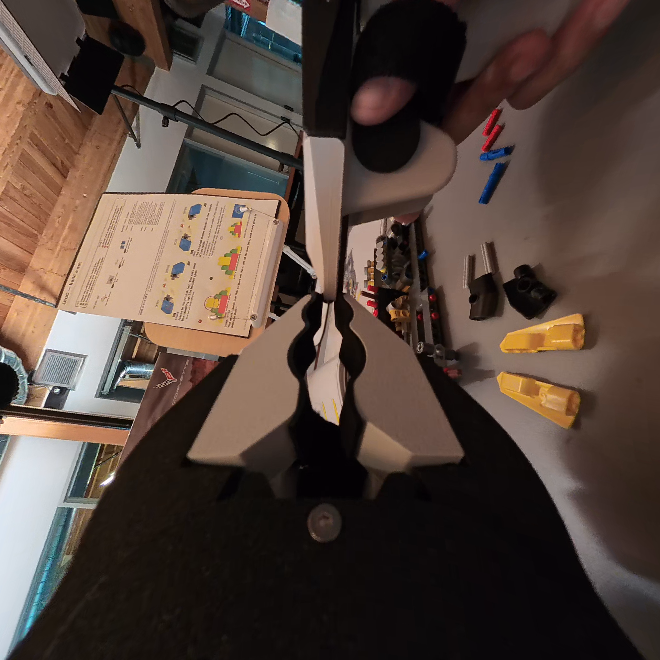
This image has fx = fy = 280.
The distance between the lens and the spot at <559, 208> is five inches.
The spot at <350, 479> appears at a camera distance of three inches.
Between the spot at <6, 170> and the spot at <350, 479>, the distance is one hundred fifty inches.
The spot at <531, 545> lies at roughly two inches from the camera.
From the camera's viewpoint, the closer of the spot at <6, 170> and the spot at <331, 493> is the spot at <331, 493>.
Of the pair the spot at <623, 364> and the spot at <21, 130>, the one farther out is the spot at <21, 130>.
